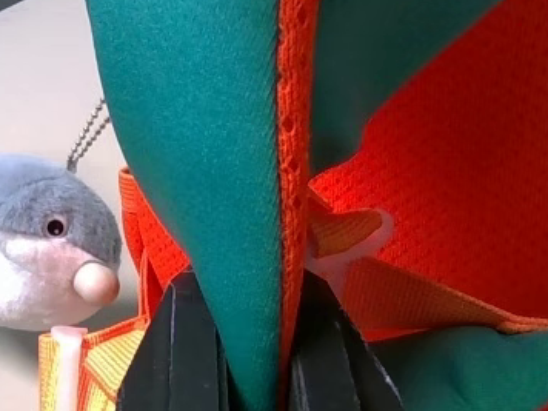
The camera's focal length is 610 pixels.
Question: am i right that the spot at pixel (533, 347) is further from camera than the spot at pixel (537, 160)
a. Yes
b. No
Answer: b

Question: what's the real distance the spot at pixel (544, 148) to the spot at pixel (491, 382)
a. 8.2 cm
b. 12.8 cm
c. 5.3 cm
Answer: a

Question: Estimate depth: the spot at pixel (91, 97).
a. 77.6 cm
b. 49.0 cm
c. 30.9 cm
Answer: b

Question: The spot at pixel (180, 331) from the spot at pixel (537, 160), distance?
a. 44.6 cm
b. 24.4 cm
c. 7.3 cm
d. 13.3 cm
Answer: d

